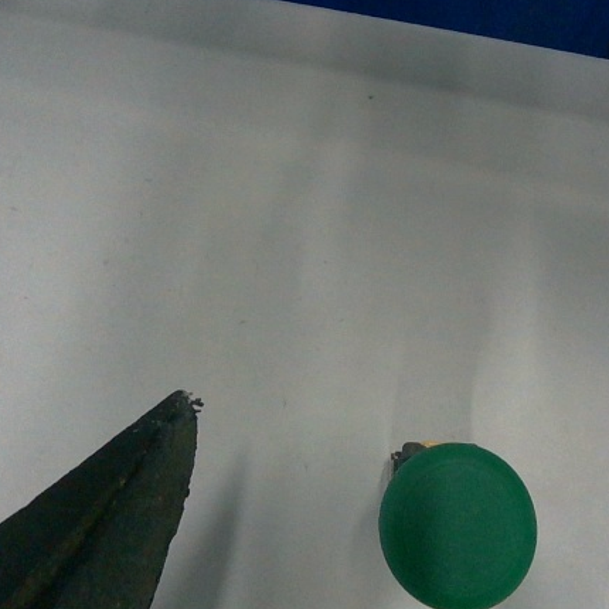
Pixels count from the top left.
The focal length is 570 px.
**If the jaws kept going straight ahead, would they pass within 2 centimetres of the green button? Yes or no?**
no

